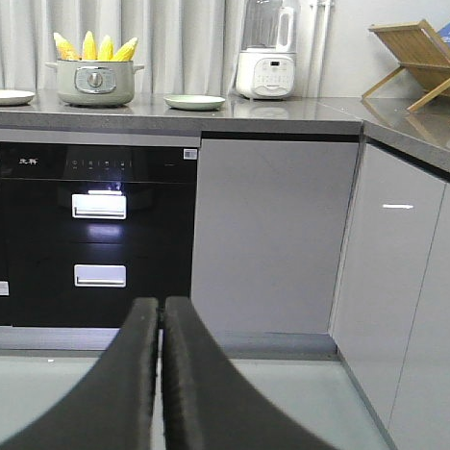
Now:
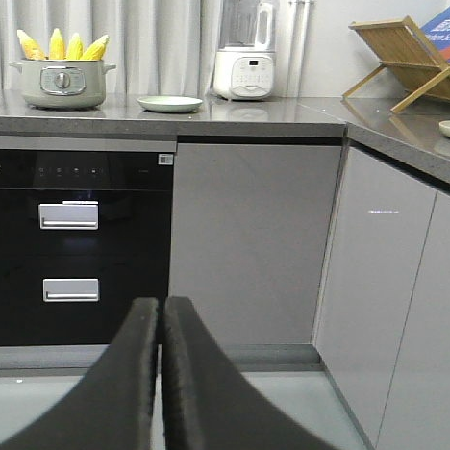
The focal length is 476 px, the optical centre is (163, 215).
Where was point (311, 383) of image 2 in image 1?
[327, 372]
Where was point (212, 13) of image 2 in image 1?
[235, 16]
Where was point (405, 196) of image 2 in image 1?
[416, 189]
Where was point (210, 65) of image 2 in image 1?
[232, 66]
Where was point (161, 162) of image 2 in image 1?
[185, 156]
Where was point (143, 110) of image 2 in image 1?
[169, 107]
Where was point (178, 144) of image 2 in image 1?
[202, 140]
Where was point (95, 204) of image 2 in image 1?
[123, 195]
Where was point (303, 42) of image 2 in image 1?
[324, 44]
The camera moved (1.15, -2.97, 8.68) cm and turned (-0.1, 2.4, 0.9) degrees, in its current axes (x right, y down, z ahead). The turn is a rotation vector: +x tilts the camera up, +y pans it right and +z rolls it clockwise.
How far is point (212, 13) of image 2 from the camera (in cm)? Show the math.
Match in image 1: (235, 16)
Lens distortion: small
Without the rotation = (235, 16) rotated by (0.1, -2.4, -0.9) degrees = (212, 15)
Parallax in y = 15 - 13 = 2 px, too small to triangulate
Estimated depth ≈ 175.7 cm
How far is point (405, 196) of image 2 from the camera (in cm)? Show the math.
Match in image 1: (416, 189)
Lens distortion: small
Without the rotation = (416, 189) rotated by (0.1, -2.4, -0.9) degrees = (391, 185)
Parallax in x = 391 - 405 = -14 px
Pixels from centre = 391 - 163 = 228 px
Depth = (focal length * move right - pixels from centre * move ahead) / parallax = (476 * 1.15 - 228 * 8.68) / (-14) = (547.4 - 1979.04) / (-14) = -1431.64 / (-14) = 102.3 cm
